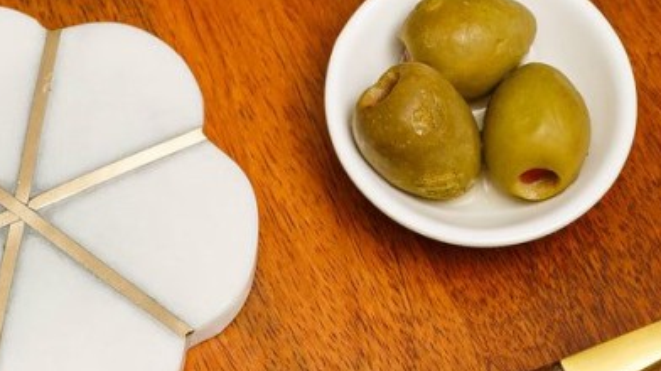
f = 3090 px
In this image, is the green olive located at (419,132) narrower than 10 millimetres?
no
